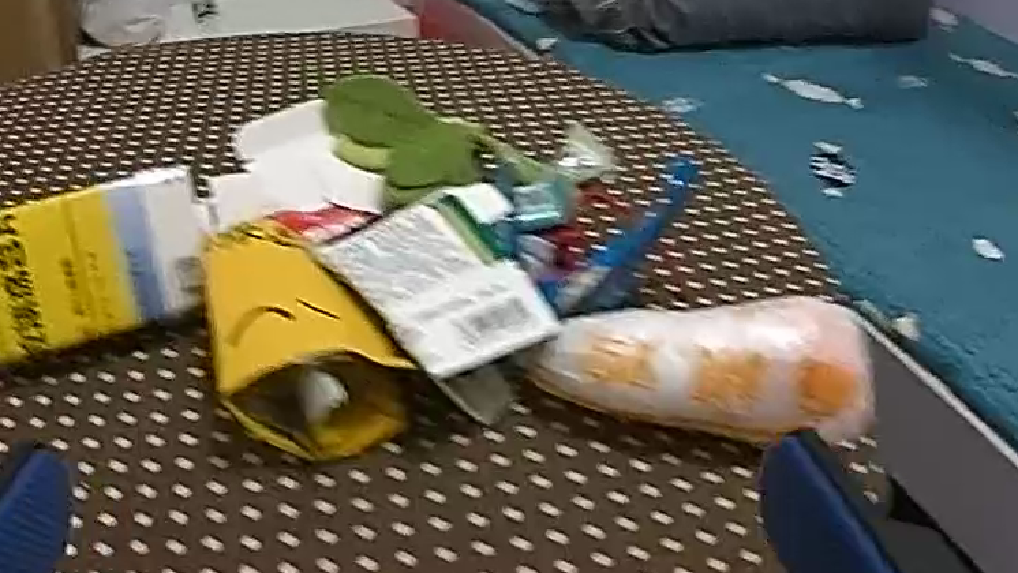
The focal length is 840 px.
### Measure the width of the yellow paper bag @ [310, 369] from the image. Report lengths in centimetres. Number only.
6

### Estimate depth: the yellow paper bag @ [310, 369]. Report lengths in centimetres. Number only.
26

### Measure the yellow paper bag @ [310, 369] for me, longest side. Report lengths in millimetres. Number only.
90

